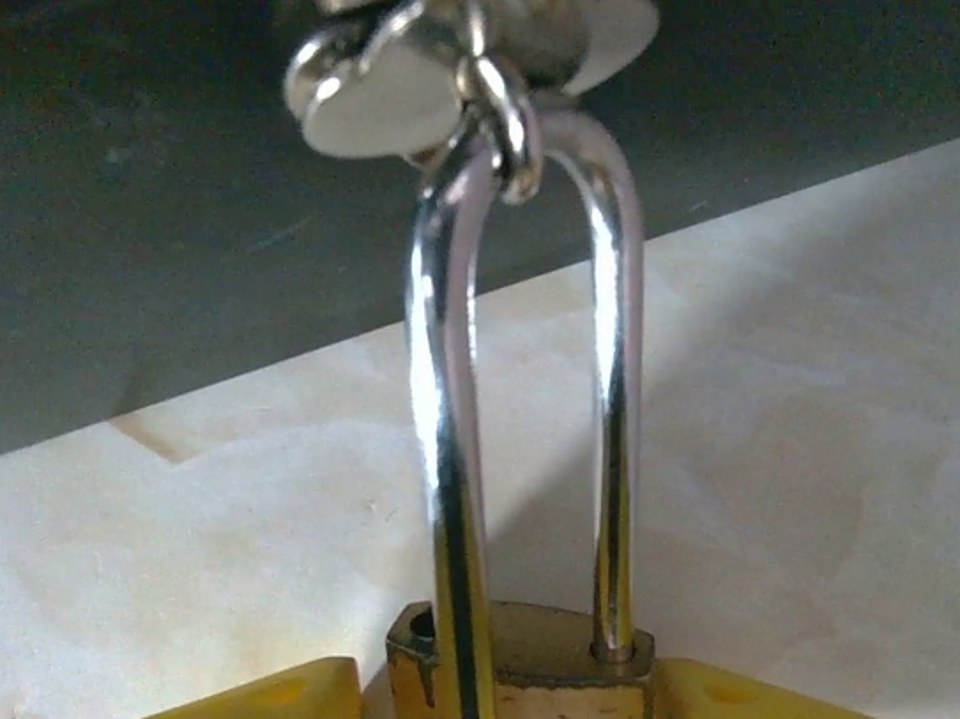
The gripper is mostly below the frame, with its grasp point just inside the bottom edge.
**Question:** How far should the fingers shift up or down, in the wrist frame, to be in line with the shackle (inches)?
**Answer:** 2.7 in up.

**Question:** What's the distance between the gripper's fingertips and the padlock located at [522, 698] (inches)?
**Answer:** 0.8 in.

